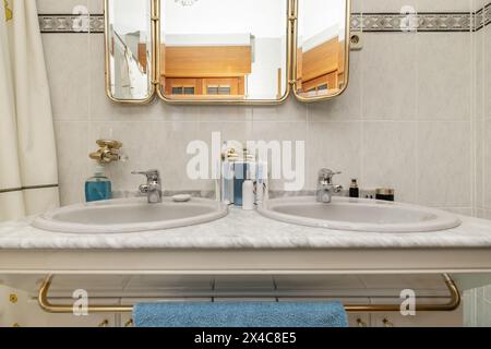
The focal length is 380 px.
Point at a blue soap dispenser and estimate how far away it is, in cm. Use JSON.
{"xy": [98, 185], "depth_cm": 128.9}
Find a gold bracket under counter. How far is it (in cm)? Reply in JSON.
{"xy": [349, 307], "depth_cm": 91.9}
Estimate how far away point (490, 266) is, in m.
0.86
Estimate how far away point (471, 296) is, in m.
1.41
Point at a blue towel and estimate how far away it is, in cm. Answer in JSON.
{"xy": [240, 315], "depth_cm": 87.1}
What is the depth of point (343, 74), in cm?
130.5
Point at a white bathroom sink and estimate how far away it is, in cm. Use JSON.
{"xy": [359, 214], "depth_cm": 121.1}
